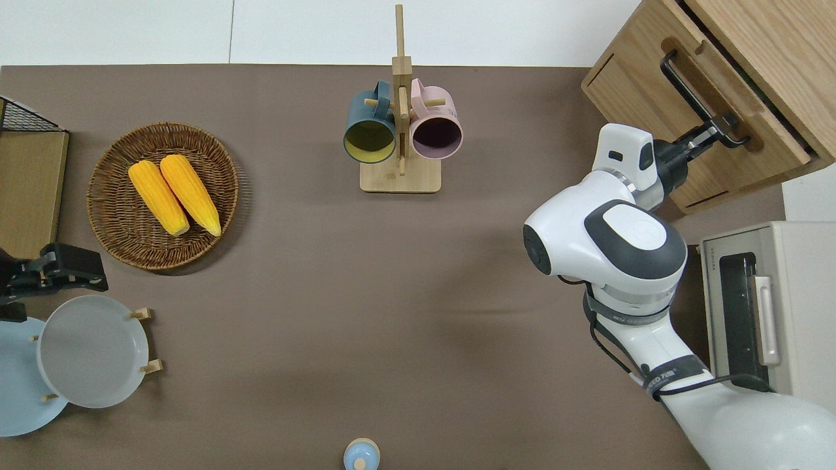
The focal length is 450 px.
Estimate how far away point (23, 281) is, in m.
0.427
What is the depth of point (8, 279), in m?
0.405
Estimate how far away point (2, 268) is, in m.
0.400
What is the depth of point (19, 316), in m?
0.502
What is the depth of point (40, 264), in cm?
42.7
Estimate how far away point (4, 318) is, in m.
0.483
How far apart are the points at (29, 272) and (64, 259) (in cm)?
2.9
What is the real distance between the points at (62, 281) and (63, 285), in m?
0.005
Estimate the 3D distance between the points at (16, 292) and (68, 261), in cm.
5.1
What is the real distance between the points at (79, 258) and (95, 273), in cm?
2.3
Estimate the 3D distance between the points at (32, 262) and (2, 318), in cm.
11.1
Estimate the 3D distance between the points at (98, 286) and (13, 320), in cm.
9.3
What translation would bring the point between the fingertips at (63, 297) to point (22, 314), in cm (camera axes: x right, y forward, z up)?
-3.8, -1.0, -1.7
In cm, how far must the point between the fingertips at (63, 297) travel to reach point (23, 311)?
4.3
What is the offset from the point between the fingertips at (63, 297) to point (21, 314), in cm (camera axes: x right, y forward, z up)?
-3.8, -1.1, -1.7
